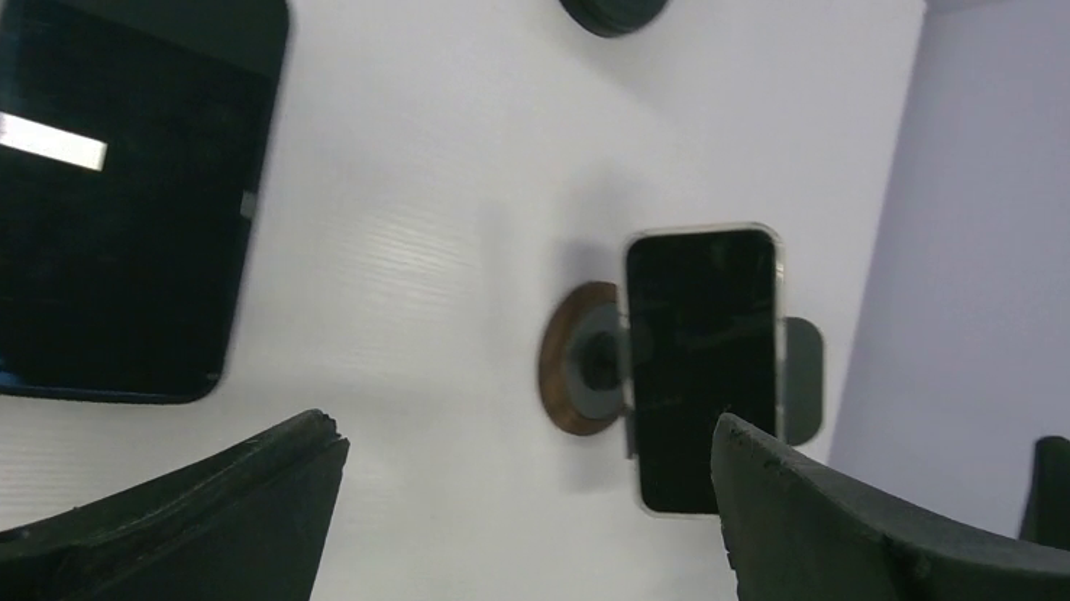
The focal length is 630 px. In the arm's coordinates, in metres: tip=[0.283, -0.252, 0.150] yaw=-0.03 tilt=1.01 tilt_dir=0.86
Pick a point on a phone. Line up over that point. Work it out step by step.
Phone: pixel (702, 351)
Spot straight below the gripper: (280, 351)
Offset right in the picture ≈ 0.165 m
Offset up in the picture ≈ -0.008 m
Picture right, in the arm's axes = (cos(yaw), sin(yaw)) = (cos(-0.03), sin(-0.03)) = (1.000, -0.030)
Picture up, in the arm's axes = (-sin(yaw), cos(yaw)) = (0.030, 1.000)
Move = offset right × picture right + offset up × picture up = 0.165 × (1.000, -0.030) + (-0.008) × (0.030, 1.000) = (0.165, -0.013) m
Target = tip + move = (0.283, -0.252) + (0.165, -0.013) = (0.448, -0.265) m
Distance to move = √(0.165² + (-0.013)²) = 0.166 m
Already lined up (within 0.02 m)? 0.166 ≥ 0.02, so no
